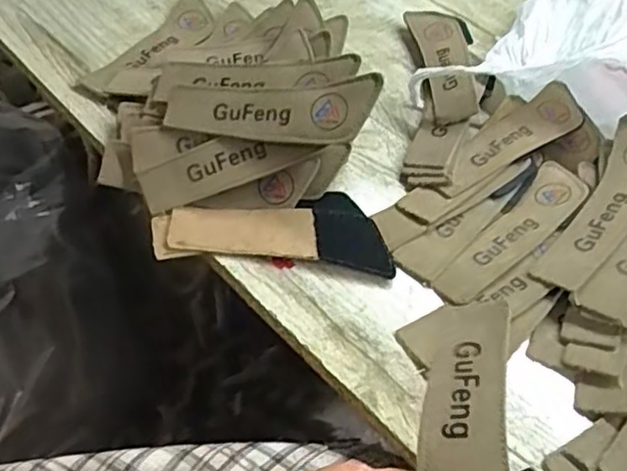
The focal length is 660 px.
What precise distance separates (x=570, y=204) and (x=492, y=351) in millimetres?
207

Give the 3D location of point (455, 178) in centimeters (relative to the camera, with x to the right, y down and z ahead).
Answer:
(10.8, -4.3, 50.3)

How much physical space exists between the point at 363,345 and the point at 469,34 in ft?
1.146

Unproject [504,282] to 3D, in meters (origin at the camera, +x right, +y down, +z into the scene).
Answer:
(0.131, 0.032, 0.452)

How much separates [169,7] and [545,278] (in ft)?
1.423

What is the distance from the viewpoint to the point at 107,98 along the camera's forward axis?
0.549 meters

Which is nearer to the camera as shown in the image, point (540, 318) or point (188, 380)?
point (540, 318)

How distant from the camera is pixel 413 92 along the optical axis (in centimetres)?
56.2

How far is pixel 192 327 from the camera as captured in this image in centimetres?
88.8

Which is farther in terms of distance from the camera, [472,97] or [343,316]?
[472,97]

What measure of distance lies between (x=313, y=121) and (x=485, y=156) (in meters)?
0.150

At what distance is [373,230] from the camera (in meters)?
0.473

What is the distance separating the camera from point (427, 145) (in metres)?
0.529

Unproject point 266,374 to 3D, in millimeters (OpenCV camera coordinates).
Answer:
(-64, 187, 888)

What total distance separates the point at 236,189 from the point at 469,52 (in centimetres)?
26.8

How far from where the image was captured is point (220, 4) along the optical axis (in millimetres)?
669

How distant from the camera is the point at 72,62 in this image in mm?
584

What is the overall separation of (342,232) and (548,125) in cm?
20.0

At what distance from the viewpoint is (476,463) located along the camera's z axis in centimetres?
28.2

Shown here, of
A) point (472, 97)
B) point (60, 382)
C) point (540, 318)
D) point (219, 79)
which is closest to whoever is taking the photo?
point (540, 318)

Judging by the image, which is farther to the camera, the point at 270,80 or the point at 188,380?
the point at 188,380

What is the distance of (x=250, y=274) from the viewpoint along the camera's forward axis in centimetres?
45.1

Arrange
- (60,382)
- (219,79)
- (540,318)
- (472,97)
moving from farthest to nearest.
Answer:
(60,382) > (472,97) > (219,79) > (540,318)
